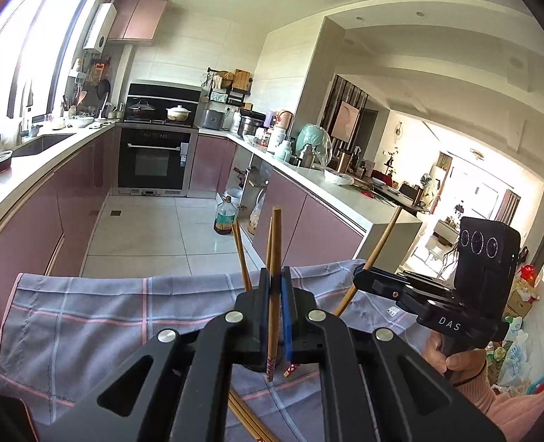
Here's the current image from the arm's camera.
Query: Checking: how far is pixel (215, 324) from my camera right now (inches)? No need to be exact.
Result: 3 in
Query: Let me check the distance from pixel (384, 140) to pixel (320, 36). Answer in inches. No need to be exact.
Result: 138 in
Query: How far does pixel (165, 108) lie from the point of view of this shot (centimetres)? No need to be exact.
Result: 201 cm
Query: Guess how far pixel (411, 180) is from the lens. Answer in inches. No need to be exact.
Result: 179 in
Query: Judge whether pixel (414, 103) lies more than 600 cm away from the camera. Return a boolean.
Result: false
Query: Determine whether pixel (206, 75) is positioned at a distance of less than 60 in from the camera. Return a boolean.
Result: false
